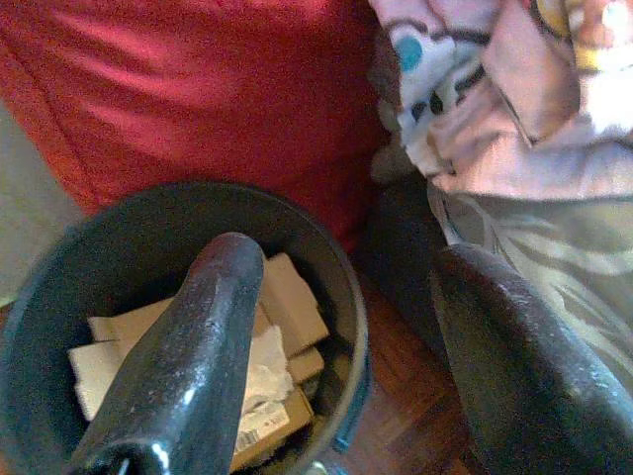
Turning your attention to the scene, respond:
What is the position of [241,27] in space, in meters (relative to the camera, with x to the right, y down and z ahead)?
(-0.059, -0.159, 0.302)

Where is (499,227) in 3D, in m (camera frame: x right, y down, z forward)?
(0.170, -0.008, 0.373)

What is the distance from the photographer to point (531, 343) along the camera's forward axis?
6.3 centimetres

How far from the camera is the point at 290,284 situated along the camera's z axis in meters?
0.451

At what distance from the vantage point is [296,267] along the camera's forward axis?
46.1cm

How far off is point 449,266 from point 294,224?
0.338 meters

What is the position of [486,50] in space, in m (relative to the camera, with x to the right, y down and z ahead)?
(0.124, -0.137, 0.294)

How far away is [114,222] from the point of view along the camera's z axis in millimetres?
397

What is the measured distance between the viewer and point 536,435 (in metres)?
0.060

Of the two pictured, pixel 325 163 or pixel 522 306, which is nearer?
pixel 522 306

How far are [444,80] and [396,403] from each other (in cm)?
45.5

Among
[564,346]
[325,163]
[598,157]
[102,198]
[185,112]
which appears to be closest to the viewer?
[564,346]

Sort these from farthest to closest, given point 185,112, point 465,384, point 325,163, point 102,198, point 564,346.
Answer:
point 325,163
point 102,198
point 185,112
point 465,384
point 564,346

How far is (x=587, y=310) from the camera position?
335mm

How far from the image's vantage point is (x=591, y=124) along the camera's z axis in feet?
0.784

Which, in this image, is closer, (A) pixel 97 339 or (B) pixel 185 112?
(B) pixel 185 112

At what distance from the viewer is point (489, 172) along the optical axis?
300 millimetres

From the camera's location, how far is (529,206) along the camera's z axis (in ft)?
1.100

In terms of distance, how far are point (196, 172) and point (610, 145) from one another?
1.174 ft

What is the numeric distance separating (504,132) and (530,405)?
0.269 metres

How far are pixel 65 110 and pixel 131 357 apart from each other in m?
0.316

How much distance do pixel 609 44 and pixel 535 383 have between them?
0.257 meters

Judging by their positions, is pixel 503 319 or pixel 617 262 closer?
pixel 503 319
